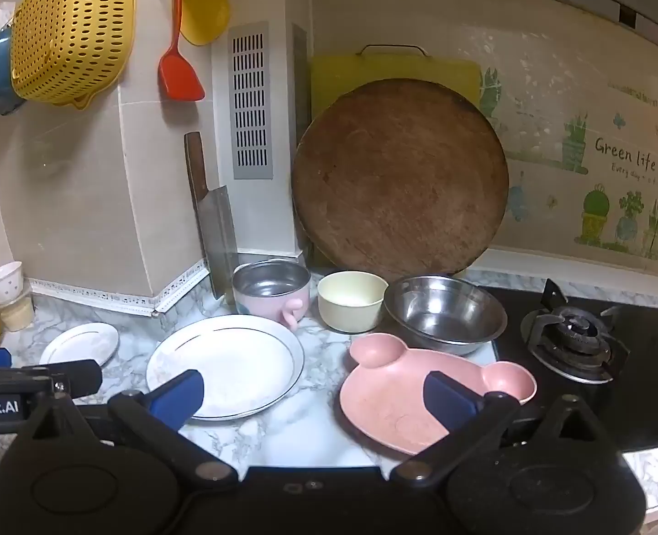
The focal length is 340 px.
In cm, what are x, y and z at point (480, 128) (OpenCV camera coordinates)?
(25.2, -23.5, 49.4)

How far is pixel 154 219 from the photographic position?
457 mm

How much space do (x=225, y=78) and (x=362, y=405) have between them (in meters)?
0.591

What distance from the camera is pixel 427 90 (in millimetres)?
484

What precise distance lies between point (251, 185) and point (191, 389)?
1.828ft

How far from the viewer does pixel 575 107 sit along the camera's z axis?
0.537m

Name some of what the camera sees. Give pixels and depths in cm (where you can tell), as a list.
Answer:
- steel bowl (446,314): 53.3 cm
- large white plate (227,366): 44.4 cm
- pink steel-lined bowl (272,291)
- small white plate (79,343): 46.4 cm
- cream bowl (352,300)
- pink bear-shaped plate (414,394): 38.6 cm

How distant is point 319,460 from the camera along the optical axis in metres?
0.310

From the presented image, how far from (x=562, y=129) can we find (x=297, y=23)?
0.586 meters

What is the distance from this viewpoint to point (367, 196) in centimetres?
58.6

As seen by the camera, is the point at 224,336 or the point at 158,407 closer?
the point at 158,407

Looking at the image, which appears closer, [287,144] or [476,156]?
[476,156]

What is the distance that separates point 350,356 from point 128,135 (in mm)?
439

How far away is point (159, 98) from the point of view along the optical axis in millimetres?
421

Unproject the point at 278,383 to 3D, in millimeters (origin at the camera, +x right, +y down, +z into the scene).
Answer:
(-63, 146, 411)

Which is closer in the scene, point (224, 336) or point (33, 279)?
point (224, 336)

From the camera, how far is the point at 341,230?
24.50 inches

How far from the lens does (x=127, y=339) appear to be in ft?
1.611
